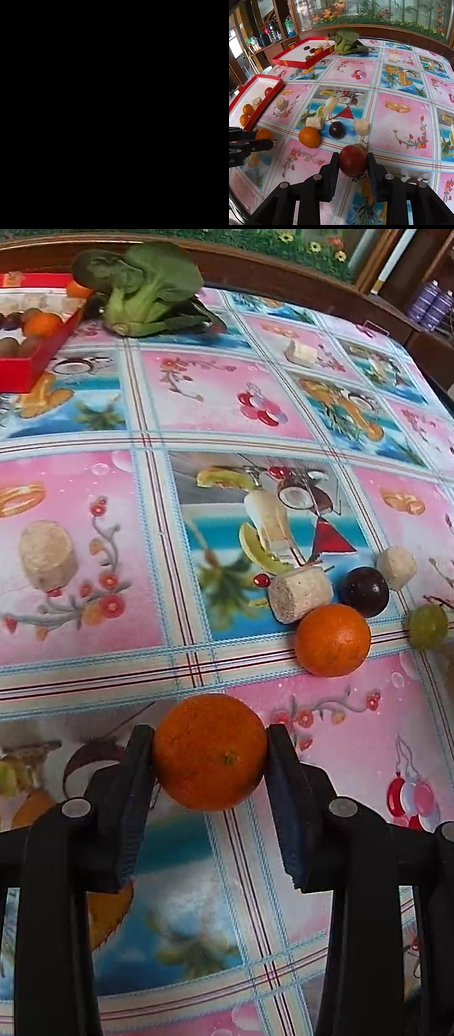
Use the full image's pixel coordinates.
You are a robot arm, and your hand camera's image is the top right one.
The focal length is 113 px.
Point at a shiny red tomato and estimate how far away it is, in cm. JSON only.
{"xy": [352, 160], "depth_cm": 10.0}
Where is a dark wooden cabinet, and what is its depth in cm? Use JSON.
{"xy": [386, 37], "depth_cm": 84.3}
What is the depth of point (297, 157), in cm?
17.8
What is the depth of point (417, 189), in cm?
6.1
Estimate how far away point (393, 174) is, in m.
0.16
